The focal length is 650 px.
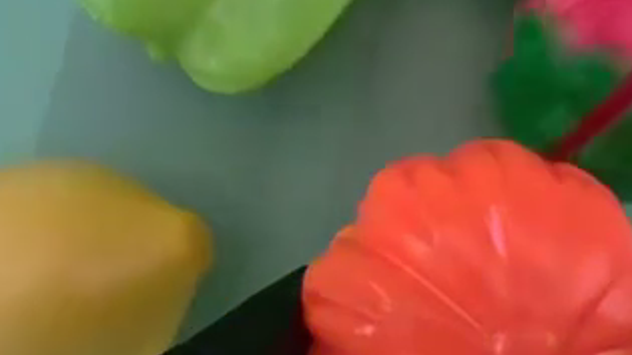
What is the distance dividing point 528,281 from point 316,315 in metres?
0.029

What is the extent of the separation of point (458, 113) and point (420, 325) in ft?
0.221

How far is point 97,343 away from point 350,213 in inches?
2.14

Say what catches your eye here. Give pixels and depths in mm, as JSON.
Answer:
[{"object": "green cap", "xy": [560, 91], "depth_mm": 104}, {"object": "yellow lemon", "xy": [29, 287], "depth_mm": 98}, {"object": "ribbed orange-red fruit", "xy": [490, 325], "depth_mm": 77}]

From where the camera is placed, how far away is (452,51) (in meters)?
0.135

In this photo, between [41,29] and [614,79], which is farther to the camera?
[41,29]

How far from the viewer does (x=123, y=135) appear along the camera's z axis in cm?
14.2

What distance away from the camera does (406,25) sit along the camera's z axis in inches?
5.36

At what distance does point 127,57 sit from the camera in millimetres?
142

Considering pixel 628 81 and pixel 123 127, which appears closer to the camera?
pixel 628 81

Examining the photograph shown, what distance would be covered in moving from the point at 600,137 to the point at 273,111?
2.62 inches

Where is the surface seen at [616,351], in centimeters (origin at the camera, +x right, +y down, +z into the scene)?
(3.8, 2.2, 7.7)

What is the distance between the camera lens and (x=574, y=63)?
0.102 metres

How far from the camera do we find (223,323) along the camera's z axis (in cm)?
8.4

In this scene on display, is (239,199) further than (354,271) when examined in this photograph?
Yes

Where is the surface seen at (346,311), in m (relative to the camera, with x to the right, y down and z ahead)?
(0.004, 0.017, 0.082)

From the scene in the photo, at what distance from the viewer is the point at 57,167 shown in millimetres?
109

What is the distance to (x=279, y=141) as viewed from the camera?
0.453ft
